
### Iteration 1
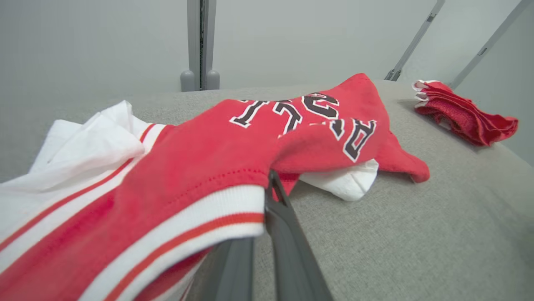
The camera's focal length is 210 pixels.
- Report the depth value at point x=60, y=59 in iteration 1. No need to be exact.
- 390 millimetres

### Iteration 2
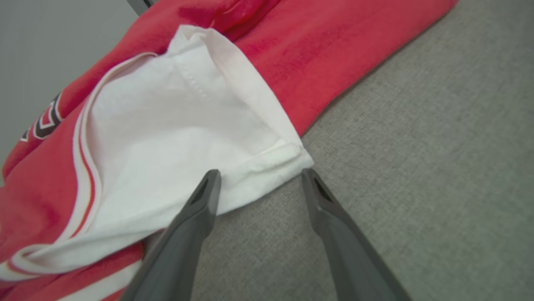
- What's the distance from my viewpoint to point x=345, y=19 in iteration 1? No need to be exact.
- 656 millimetres

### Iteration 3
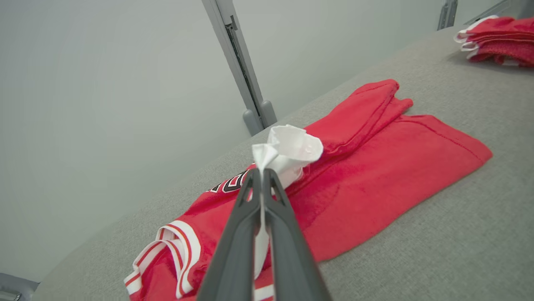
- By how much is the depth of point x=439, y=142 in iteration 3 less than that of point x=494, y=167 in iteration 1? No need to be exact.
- 68 millimetres
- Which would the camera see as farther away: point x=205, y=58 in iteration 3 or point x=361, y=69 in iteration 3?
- Point x=361, y=69 in iteration 3
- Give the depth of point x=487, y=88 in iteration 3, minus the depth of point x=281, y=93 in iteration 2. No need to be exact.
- 163 millimetres
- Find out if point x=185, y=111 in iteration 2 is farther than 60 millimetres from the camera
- Yes
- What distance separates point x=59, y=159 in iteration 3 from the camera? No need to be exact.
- 476 millimetres
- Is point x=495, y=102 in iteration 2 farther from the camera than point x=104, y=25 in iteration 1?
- No
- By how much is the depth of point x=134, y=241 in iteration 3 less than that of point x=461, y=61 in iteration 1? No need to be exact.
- 776 millimetres
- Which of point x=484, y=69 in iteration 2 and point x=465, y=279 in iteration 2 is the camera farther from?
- Point x=484, y=69 in iteration 2
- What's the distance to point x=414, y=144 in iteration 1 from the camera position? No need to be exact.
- 281 millimetres
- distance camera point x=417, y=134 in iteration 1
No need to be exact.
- 303 millimetres
